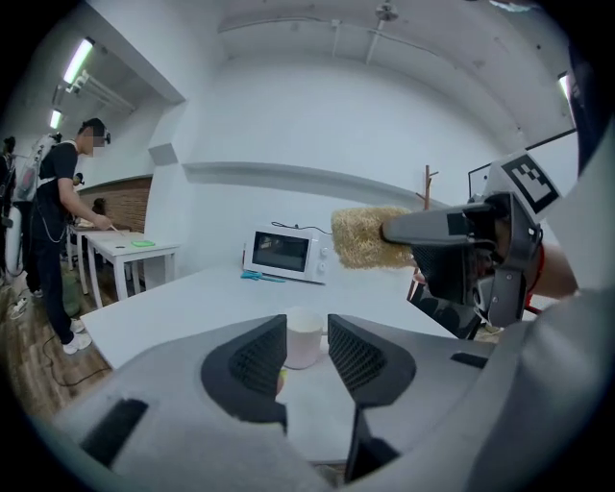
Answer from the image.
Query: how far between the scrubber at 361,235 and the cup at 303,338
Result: 185mm
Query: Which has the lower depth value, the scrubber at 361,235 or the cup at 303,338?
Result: the scrubber
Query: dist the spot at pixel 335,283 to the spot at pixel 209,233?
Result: 1168mm
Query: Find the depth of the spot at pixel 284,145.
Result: 974mm
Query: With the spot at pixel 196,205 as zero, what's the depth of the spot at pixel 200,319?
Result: -869mm
